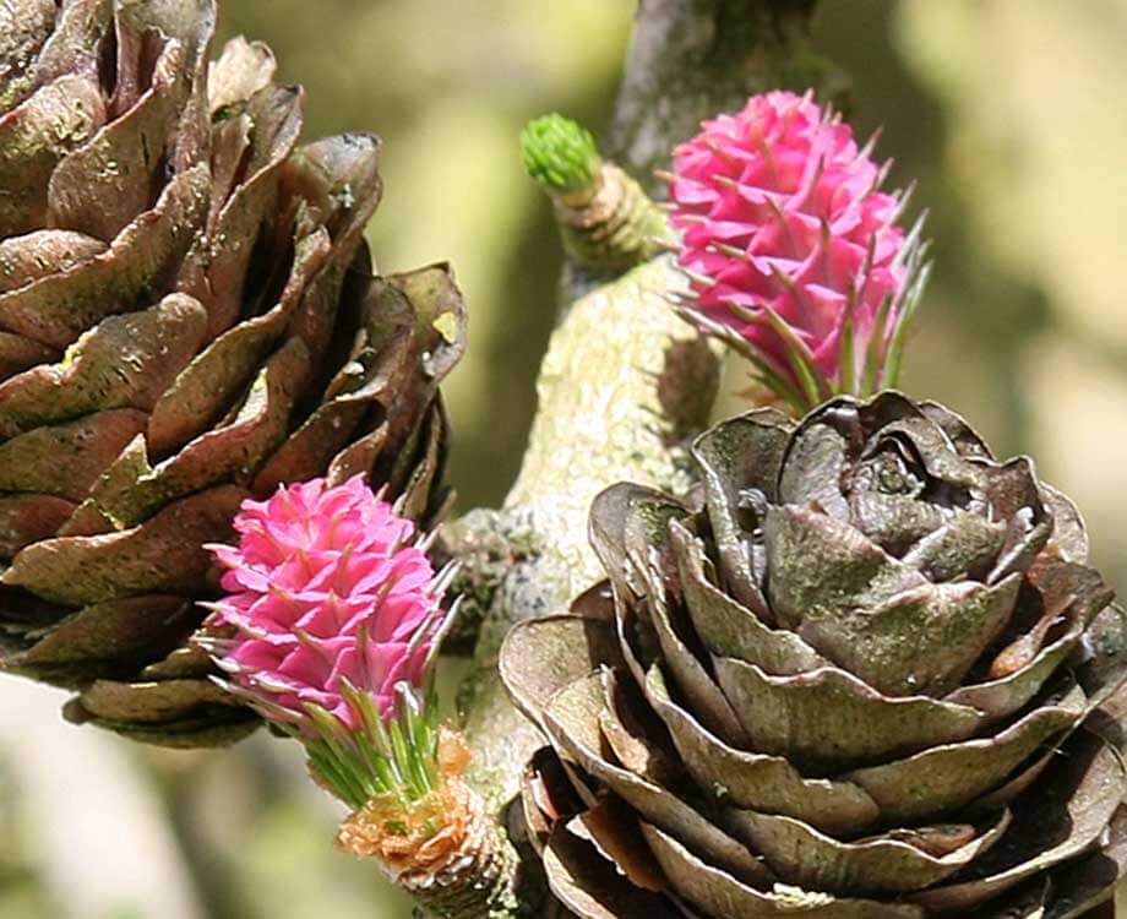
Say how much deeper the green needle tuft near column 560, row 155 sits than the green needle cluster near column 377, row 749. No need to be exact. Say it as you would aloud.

Twenty millimetres

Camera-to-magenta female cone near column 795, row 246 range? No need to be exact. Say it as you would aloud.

Eighty-three millimetres

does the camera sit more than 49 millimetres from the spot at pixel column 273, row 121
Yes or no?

Yes

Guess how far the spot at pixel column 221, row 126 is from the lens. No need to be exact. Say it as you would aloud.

Seventy-eight millimetres

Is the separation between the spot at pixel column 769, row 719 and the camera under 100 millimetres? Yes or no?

Yes

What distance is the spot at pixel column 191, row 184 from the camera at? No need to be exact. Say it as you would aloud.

Seventy-five millimetres

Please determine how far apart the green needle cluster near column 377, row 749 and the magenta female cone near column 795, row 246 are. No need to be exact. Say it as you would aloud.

Twenty-six millimetres

